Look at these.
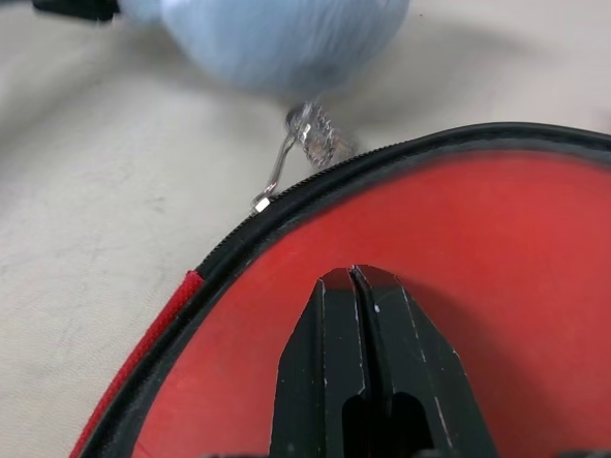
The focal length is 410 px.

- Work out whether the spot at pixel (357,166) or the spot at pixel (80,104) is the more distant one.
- the spot at pixel (80,104)
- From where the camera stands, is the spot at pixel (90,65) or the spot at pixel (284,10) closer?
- the spot at pixel (284,10)
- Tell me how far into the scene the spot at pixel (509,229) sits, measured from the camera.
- approximately 10.9 centimeters
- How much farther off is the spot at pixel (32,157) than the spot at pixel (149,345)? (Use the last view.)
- approximately 7.3 centimeters
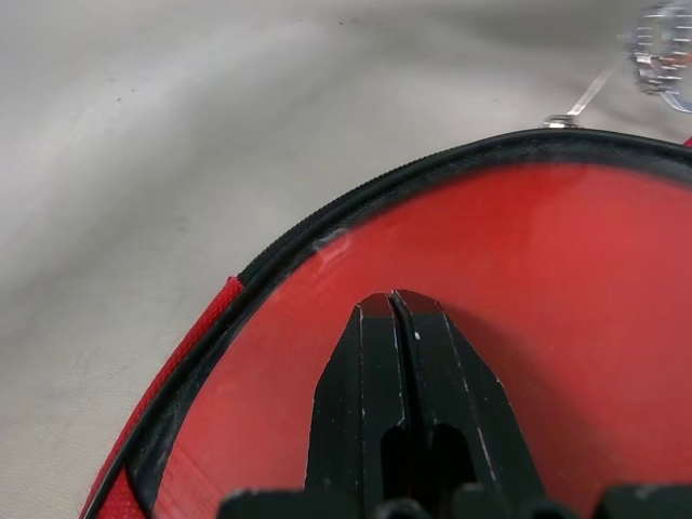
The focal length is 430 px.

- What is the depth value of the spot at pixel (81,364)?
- approximately 13.4 centimeters
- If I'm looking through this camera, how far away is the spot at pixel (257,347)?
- approximately 10.5 centimeters
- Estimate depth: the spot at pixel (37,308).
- approximately 14.8 centimeters
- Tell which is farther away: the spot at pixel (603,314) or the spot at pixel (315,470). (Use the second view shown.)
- the spot at pixel (603,314)
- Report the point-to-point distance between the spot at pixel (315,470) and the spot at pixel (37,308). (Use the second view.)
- approximately 13.7 centimeters
